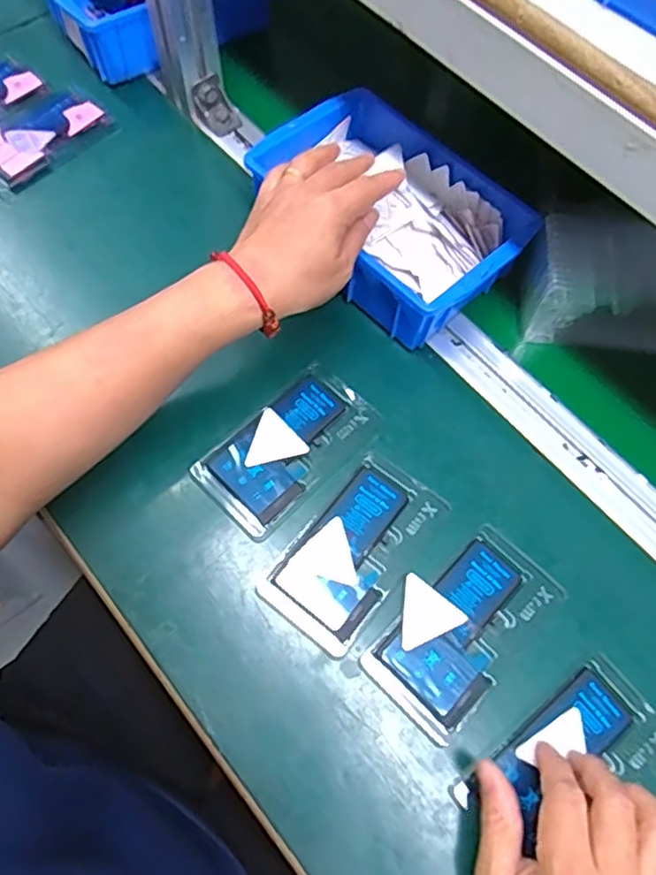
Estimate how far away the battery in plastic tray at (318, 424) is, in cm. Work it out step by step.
Edges: (220, 508), (352, 388)
Actual size ≈ 12.6 cm
Size in pixels = √((352 − 220)² + (508 − 388)²) = 178 px
Focal length ≈ 630 px
Depth = focal length × actual size / size in pixels = 630 × 12.6 / 178 = 44.6 cm
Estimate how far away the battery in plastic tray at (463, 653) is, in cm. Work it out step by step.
Edges: (519, 549), (399, 708)
Actual size ≈ 12.8 cm
Size in pixels = √((519 − 399)² + (708 − 549)²) = 199 px
Depth = focal length × actual size / size in pixels = 630 × 12.8 / 199 = 40.5 cm
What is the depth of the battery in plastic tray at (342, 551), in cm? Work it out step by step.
Edges: (417, 481), (294, 627)
Actual size ≈ 12.7 cm
Size in pixels = √((417 − 294)² + (627 − 481)²) = 191 px
Depth = focal length × actual size / size in pixels = 630 × 12.7 / 191 = 41.9 cm
